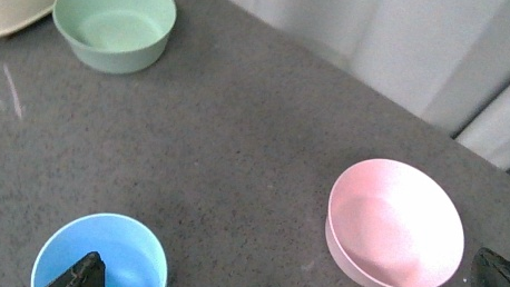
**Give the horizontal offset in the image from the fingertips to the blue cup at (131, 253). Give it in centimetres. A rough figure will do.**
Left 9 centimetres.

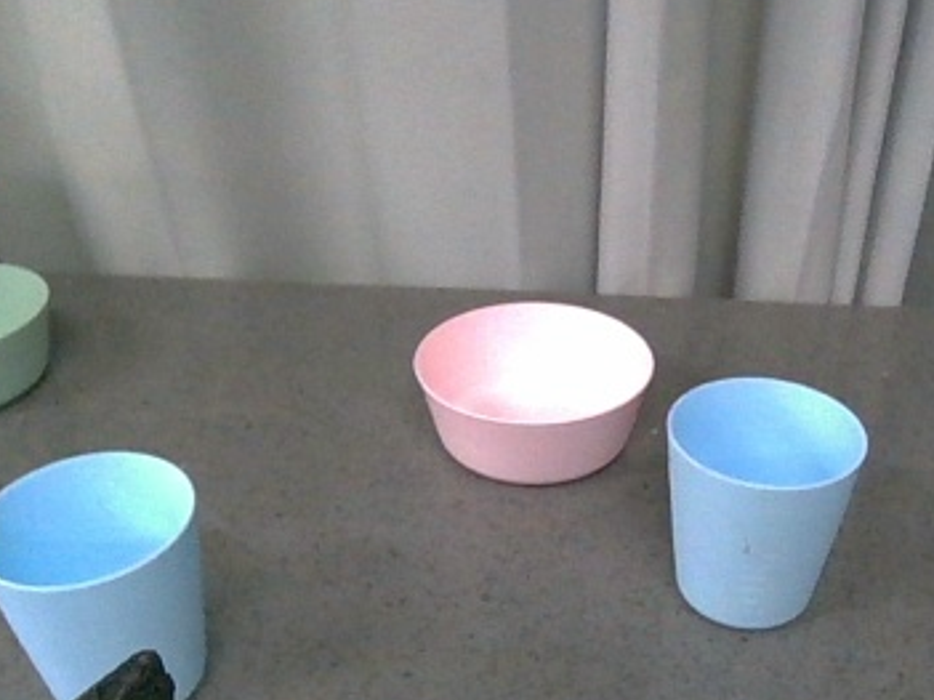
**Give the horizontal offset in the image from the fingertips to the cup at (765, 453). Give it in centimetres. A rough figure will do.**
Right 10 centimetres.

